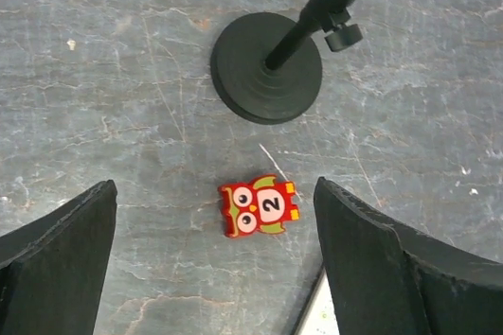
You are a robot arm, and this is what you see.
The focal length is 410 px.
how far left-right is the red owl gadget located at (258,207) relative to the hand 36 millimeters right
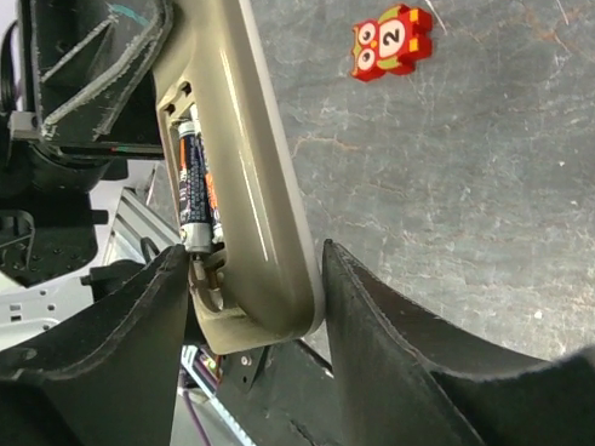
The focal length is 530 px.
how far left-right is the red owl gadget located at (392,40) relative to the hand 110 millimeters right
